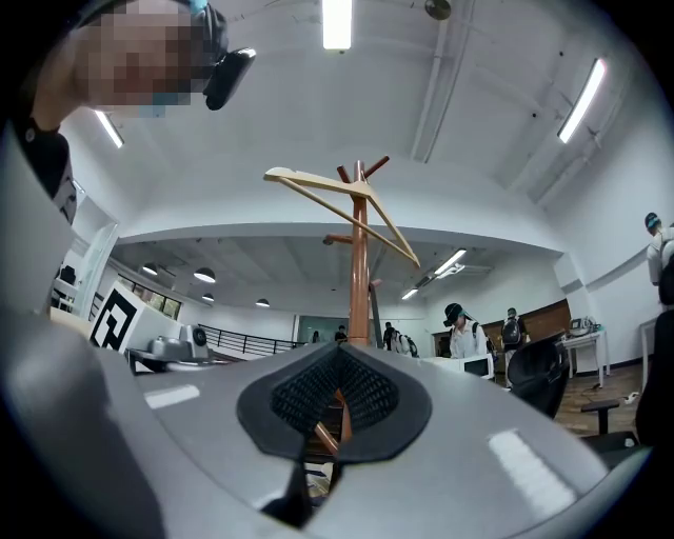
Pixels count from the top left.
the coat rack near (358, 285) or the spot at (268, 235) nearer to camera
The coat rack near (358, 285) is in front.

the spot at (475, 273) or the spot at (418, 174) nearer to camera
The spot at (418, 174) is in front.

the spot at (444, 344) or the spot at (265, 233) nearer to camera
The spot at (265, 233) is in front.

